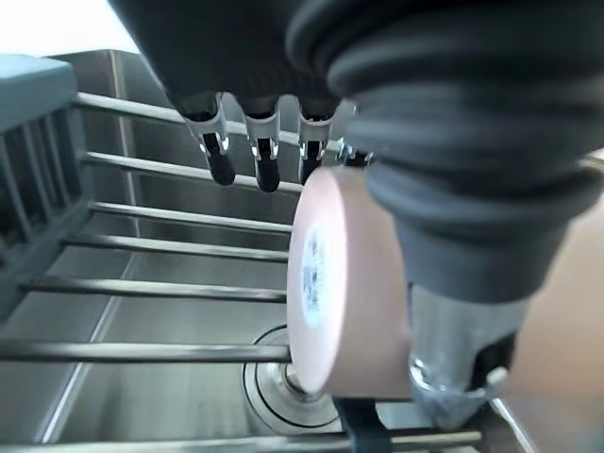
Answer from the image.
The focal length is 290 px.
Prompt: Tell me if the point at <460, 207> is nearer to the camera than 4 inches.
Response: Yep

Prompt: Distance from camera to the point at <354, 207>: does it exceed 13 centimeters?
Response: Nope

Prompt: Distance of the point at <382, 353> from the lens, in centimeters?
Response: 7.6

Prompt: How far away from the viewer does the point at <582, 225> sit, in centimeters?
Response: 8.5

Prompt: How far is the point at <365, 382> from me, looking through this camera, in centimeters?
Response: 8.3

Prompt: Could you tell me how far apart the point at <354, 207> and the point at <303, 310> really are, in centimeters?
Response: 4.1

